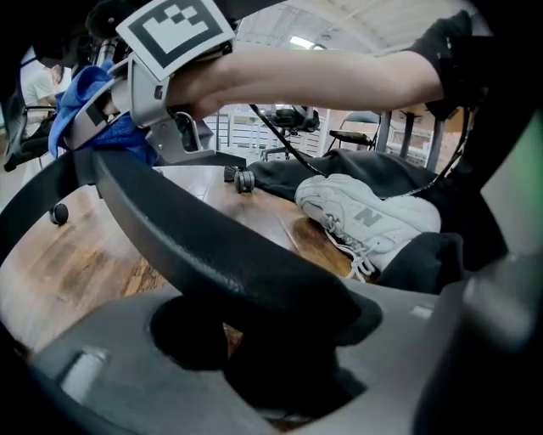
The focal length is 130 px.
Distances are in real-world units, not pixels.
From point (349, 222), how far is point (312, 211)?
71 millimetres

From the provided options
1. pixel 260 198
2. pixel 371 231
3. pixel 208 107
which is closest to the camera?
pixel 208 107

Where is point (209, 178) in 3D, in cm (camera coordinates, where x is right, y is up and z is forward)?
(-25.0, 14.1, 48.3)

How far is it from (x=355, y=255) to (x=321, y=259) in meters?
0.051

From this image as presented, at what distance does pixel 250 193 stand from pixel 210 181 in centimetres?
18.9

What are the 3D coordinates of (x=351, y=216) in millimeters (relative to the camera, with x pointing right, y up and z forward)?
(120, -4, 173)

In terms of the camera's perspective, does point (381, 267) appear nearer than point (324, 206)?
Yes

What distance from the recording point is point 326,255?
185mm

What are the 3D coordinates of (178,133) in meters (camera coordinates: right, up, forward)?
(-0.089, 0.077, 0.095)

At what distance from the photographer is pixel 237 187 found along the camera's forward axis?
14.63 inches

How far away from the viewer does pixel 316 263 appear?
6.71 inches

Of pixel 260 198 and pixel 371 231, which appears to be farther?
pixel 260 198

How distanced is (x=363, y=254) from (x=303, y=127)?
126.3 cm

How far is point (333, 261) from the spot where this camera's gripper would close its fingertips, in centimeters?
10.9

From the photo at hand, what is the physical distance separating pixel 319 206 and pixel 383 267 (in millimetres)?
132

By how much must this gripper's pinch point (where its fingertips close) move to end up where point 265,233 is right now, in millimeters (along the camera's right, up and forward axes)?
(-18, 18, 115)

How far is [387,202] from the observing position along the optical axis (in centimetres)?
15.8

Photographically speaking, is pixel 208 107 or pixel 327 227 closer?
pixel 208 107

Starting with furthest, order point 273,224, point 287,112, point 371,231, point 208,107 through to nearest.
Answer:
point 287,112 → point 273,224 → point 371,231 → point 208,107

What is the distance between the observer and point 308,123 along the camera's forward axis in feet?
3.342

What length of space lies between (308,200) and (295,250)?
0.301 feet

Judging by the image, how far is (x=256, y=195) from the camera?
0.377 m

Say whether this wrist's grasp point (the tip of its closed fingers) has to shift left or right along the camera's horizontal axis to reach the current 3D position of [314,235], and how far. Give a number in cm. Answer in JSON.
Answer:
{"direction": "right", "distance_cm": 7.3}

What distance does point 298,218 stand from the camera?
282 millimetres

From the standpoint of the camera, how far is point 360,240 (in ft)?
0.516

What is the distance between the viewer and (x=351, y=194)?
181 millimetres
